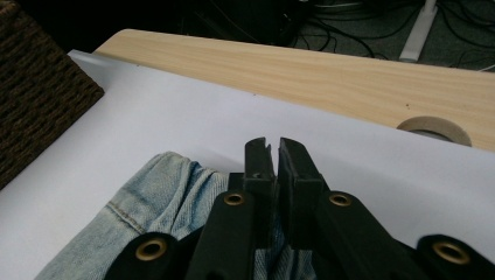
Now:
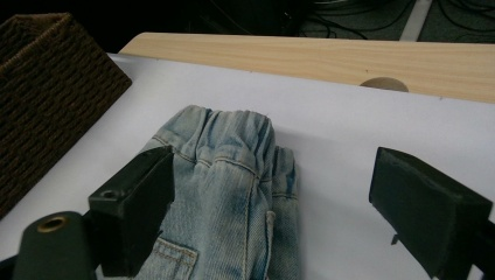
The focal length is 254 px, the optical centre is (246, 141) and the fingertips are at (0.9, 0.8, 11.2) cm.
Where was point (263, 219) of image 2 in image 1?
out of view
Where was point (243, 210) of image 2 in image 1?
out of view
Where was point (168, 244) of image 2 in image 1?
out of view
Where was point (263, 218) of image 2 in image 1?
out of view
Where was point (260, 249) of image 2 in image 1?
out of view
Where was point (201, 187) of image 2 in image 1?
out of view
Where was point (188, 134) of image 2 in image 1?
[161, 202]
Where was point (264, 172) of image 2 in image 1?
out of view
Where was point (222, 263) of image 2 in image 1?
out of view
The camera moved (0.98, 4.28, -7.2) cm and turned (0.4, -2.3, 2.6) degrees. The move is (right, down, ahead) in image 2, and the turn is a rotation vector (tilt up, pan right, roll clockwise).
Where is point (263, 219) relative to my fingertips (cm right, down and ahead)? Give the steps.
In image 1: out of view, so can't triangulate
Depth ≈ 15.2 cm
Right of the camera = (x − centre x) × depth ÷ focal length = (263 − 246) × 15.2 ÷ 254 = 1.0 cm
Down from the camera = (y − centre y) × depth ÷ focal length = (219 − 141) × 15.2 ÷ 254 = 4.7 cm
Offset = (right, down, depth) − fingertips = (1.0, 4.7, 15.2) − (0.9, 0.8, 11.2) = (0.1, 3.9, 4.0) cm
Would the fingertips close on that exact spot? no
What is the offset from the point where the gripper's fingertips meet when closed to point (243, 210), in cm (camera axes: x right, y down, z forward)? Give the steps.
In image 1: out of view, so can't triangulate
Depth ≈ 15.0 cm
Right of the camera = (x − centre x) × depth ÷ focal length = (243 − 246) × 15.0 ÷ 254 = -0.2 cm
Down from the camera = (y − centre y) × depth ÷ focal length = (210 − 141) × 15.0 ÷ 254 = 4.1 cm
Offset = (right, down, depth) − fingertips = (-0.2, 4.1, 15.0) − (0.9, 0.8, 11.2) = (-1.1, 3.3, 3.8) cm
Would the fingertips close on that exact spot? no
